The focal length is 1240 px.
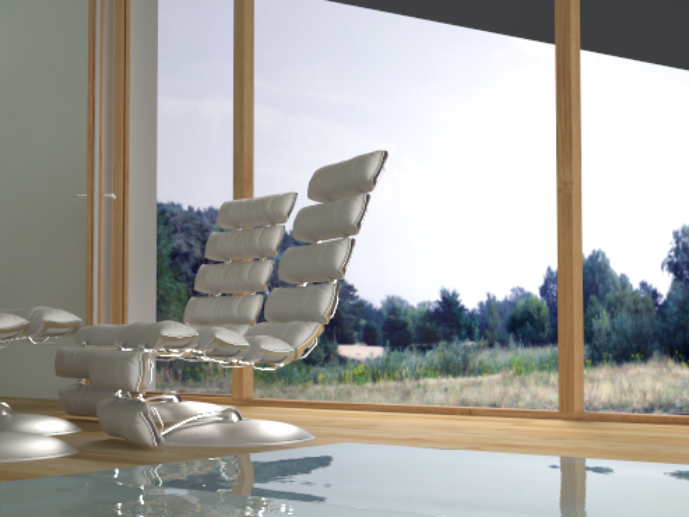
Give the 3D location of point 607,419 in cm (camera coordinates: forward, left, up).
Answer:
(478, -103, -63)

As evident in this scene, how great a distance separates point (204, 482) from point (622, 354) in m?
2.28

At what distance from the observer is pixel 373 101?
5.67 meters

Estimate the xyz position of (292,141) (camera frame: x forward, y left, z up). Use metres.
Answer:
(6.00, 0.24, 0.56)

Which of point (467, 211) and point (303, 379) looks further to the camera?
point (303, 379)

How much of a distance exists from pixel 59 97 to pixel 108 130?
0.82 meters

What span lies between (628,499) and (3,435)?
1958 mm

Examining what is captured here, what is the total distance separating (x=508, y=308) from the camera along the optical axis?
202 inches

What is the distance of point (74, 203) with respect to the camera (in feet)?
22.5

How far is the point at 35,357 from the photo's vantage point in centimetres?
702

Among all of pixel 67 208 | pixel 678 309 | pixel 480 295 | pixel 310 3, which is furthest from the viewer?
pixel 67 208

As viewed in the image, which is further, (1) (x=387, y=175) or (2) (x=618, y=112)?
(1) (x=387, y=175)

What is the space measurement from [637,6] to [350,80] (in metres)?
1.50

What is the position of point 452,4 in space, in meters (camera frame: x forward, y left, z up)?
(5.40, -0.47, 1.11)

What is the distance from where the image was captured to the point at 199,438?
13.0 ft

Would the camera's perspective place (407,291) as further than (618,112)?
Yes

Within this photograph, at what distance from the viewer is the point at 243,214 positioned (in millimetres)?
5624

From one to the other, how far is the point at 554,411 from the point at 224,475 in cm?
214

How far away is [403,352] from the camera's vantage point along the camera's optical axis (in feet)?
18.0

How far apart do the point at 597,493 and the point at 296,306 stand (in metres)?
1.72

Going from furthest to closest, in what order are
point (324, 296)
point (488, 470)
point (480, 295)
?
point (480, 295)
point (324, 296)
point (488, 470)

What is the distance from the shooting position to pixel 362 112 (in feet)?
18.7

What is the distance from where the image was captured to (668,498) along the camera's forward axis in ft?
8.50
